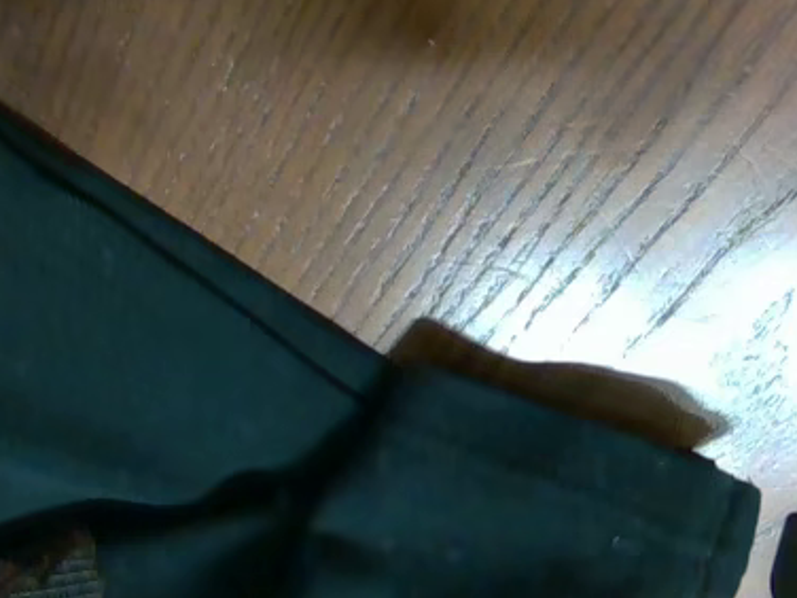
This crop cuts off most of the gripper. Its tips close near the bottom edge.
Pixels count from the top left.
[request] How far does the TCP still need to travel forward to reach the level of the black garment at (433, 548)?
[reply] Approx. 2.2 inches
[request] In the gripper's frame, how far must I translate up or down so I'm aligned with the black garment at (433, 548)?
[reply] Down: 1.8 inches
